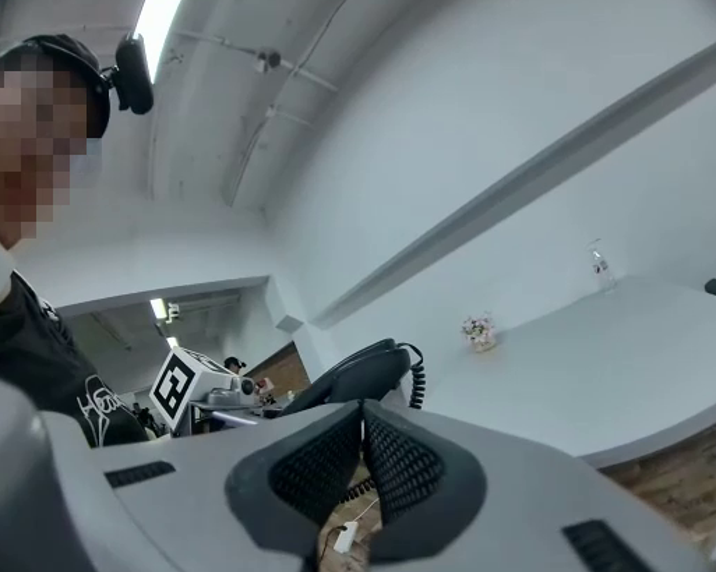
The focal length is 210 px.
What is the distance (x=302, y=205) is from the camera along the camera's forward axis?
6.518 ft

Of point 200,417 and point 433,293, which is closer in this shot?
point 200,417

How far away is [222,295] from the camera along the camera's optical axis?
11.629ft

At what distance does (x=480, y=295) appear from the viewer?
115.3 centimetres

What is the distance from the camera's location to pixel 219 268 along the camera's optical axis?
1.902 meters

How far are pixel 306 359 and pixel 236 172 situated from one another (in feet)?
7.291

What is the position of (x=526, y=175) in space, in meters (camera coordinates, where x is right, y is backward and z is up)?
(0.912, -0.890, 0.616)

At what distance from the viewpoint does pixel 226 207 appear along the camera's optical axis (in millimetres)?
2231

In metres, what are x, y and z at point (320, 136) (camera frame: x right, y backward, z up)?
(-0.353, -1.719, 1.386)

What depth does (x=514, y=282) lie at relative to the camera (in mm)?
1016

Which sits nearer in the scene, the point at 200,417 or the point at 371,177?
the point at 200,417

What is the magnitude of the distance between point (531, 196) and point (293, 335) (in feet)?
7.980

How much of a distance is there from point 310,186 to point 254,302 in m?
2.171

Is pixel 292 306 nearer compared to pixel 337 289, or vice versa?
pixel 337 289

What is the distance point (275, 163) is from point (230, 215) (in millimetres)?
786

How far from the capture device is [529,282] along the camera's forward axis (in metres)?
0.957

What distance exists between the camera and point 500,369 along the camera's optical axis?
2.204 feet

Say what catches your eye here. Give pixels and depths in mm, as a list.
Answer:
- handset (390, 343): 175 mm
